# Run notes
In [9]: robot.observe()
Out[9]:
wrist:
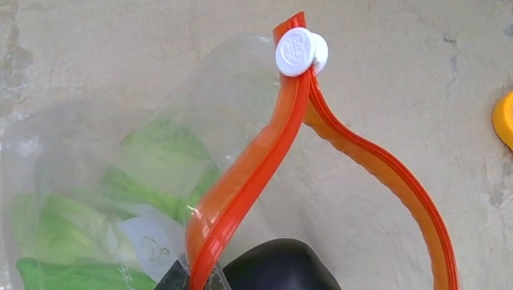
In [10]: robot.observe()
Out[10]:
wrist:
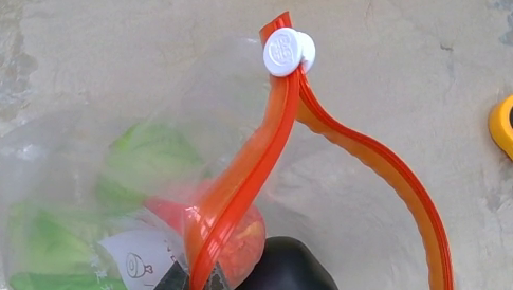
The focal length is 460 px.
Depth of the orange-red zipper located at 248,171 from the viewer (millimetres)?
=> 132 millimeters
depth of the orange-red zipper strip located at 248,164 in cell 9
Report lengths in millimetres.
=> 126 millimeters
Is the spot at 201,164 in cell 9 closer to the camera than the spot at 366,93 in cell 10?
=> yes
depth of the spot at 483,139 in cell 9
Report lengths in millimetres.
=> 431 millimeters
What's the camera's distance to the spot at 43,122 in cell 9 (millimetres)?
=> 345 millimeters
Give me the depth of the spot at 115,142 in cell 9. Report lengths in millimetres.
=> 354 millimeters
